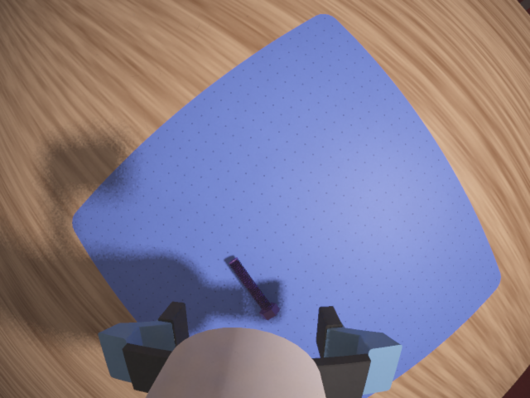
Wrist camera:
From the hand camera's perspective, the bolt is offset from the gripper centerline by 0.2 cm up.
The along-axis distance from the fingertips to the bolt works out to 4.3 cm.
The alignment correction needed for the surface at [299, 102] in the gripper frame is 3.0 cm right and 13.3 cm up.
I need to move sideways to line up with the surface at [195, 191], and the move is 4.3 cm left.
Ignoring sideways offset, the surface at [299, 102] is ahead of the fingertips along the gripper's axis by 5.5 cm.
In this image, the surface at [325, 88] sits on the gripper's right.
